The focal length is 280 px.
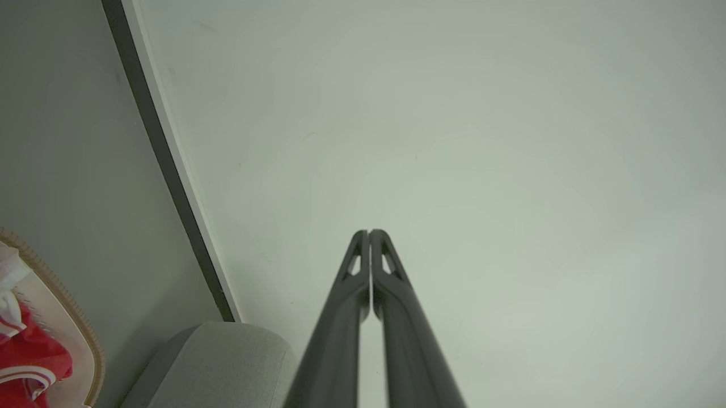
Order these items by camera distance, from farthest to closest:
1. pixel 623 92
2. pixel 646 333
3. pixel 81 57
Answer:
1. pixel 646 333
2. pixel 623 92
3. pixel 81 57

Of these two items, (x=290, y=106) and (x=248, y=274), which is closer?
(x=290, y=106)

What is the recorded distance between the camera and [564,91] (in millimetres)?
552

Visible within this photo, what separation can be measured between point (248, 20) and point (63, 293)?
522mm

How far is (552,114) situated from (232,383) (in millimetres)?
866

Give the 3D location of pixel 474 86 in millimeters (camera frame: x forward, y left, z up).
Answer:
(555, -224, 265)

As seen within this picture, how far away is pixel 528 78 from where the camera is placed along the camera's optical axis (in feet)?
1.781

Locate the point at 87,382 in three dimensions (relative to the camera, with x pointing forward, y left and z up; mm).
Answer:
(357, 382, -229)

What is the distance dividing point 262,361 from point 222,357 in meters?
0.089

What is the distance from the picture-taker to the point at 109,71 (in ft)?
1.693

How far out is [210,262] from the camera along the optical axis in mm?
810

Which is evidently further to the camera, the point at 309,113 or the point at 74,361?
the point at 309,113

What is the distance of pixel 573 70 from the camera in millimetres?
531

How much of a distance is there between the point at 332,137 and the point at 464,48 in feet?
1.038

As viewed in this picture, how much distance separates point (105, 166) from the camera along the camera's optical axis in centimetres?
52.0

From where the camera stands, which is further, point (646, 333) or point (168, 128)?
point (646, 333)

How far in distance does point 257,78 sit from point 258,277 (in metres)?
0.561

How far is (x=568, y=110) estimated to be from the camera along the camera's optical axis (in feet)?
1.873

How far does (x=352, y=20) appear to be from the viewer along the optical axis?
50.2 cm

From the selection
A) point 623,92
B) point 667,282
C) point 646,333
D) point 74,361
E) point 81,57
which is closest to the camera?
point 74,361

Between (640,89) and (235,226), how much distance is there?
3.242 feet

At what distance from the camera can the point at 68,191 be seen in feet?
1.478

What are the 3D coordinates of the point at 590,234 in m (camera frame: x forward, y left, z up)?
(0.727, -0.608, -0.049)
